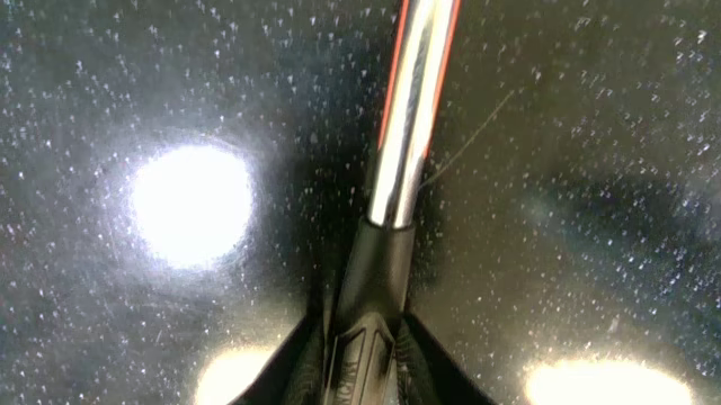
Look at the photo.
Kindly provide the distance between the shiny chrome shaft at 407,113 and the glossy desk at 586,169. ~4.4 centimetres
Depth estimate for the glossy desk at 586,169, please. ~8.4 centimetres
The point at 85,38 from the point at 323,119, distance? ~5.0 centimetres
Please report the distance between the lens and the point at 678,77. ~7.9 centimetres
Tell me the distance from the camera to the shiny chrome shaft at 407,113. ~7.7 centimetres
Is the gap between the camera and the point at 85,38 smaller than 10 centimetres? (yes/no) yes
